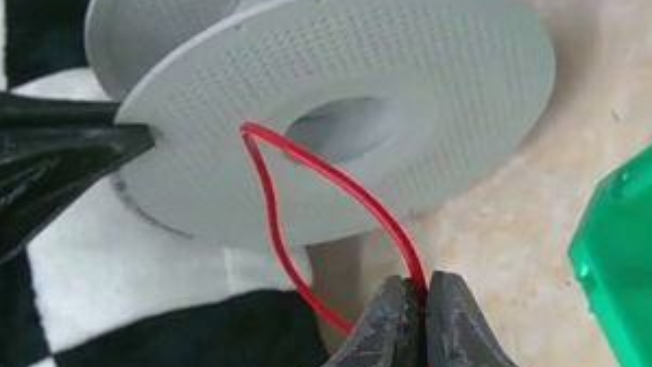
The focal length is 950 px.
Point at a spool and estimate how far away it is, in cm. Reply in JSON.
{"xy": [306, 12], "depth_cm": 33.1}
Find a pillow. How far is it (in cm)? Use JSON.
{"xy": [134, 339], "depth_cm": 47.0}
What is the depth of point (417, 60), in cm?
37.2
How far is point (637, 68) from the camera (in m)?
0.460
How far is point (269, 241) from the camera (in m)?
0.467
